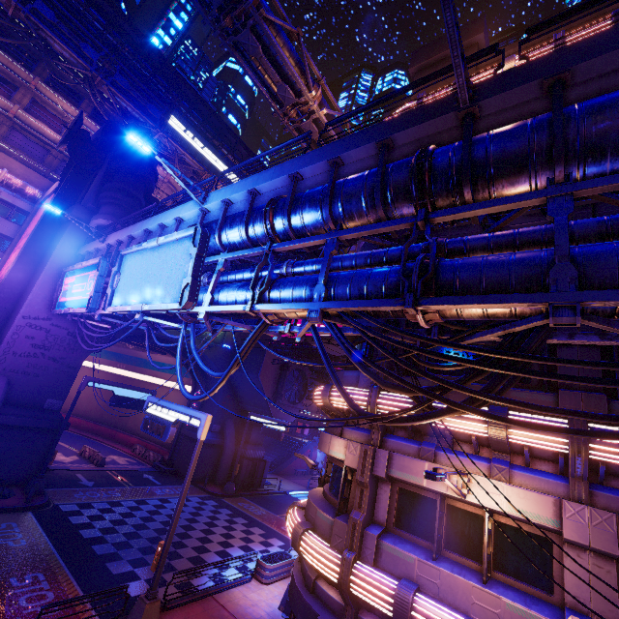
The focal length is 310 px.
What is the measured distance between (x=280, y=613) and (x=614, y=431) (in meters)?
15.5

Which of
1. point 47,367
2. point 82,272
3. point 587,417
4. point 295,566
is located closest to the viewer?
point 587,417

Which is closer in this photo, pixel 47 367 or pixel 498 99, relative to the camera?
pixel 498 99

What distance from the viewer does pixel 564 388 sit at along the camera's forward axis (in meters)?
8.12

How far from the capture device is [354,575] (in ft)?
27.3

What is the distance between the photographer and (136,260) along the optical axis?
46.2 ft

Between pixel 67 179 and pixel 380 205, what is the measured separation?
2802 centimetres

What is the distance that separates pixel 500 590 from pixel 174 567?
49.3 feet

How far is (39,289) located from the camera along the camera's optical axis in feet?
68.8

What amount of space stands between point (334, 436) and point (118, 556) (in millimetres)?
13206

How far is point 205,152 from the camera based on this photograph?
47.5 m

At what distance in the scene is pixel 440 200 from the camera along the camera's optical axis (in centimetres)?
716

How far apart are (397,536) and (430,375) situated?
19.2 ft

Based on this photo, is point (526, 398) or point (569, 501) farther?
point (526, 398)

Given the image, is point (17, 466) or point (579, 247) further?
point (17, 466)

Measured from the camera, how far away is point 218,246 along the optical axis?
1173 centimetres

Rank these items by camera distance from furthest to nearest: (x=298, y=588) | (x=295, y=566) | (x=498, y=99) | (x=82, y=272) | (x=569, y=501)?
(x=82, y=272) > (x=295, y=566) > (x=298, y=588) > (x=569, y=501) > (x=498, y=99)

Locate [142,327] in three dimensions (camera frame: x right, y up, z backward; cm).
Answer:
(-931, -100, -1727)

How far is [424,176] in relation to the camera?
7059mm

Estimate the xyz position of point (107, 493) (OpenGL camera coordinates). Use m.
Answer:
(-14.44, -13.19, -22.16)

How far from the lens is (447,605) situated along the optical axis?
24.3 ft

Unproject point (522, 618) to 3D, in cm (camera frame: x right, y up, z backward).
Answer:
(461, -668, -670)

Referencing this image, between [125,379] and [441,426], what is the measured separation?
4393 cm
